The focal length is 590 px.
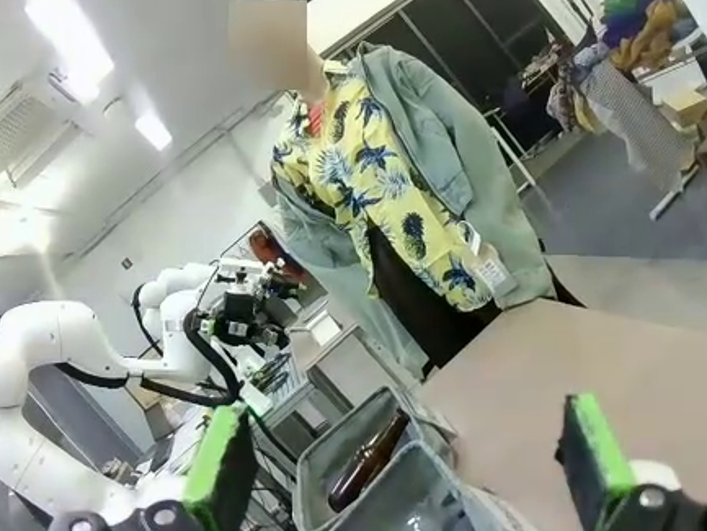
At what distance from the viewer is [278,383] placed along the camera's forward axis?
105.97 inches

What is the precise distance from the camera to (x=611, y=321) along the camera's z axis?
0.806 meters

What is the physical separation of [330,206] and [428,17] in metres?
5.190

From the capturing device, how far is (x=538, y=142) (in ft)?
18.445

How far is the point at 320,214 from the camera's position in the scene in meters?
1.375

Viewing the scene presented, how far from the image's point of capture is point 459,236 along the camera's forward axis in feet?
3.760

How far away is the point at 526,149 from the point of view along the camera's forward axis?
562.4 centimetres

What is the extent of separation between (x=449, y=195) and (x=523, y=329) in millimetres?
305

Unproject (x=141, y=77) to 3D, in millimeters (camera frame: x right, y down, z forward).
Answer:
(-1433, -1234, 3619)

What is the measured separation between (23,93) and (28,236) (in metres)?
2.180

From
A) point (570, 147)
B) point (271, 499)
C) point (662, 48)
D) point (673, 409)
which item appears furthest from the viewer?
point (570, 147)

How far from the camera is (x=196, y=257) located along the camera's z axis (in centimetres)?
640.8

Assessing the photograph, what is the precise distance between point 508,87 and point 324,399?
162.75 inches

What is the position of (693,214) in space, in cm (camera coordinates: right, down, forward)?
(180.1, -25.9, 275.6)

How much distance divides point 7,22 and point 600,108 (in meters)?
2.520

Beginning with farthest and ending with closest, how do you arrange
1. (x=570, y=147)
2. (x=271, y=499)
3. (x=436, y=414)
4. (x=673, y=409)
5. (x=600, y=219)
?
(x=570, y=147) → (x=600, y=219) → (x=271, y=499) → (x=436, y=414) → (x=673, y=409)

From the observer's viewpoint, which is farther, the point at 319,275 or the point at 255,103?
the point at 255,103

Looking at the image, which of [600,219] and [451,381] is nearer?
[451,381]

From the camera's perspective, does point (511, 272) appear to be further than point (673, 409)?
Yes

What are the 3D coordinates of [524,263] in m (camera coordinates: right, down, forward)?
(0.327, -0.002, 1.090)

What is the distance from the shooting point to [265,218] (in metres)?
6.573

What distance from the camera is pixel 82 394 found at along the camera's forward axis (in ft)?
19.594

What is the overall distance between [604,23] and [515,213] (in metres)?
1.505
